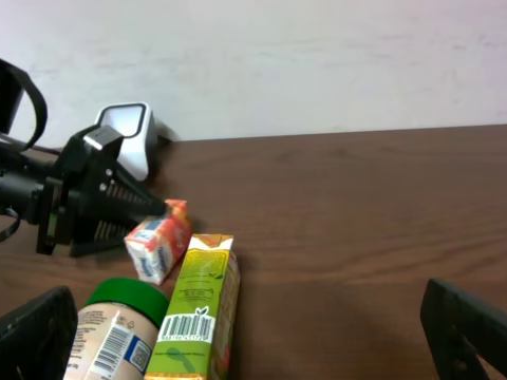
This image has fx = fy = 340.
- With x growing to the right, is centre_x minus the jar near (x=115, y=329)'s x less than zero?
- no
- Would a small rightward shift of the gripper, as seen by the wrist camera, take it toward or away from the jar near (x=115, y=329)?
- away from
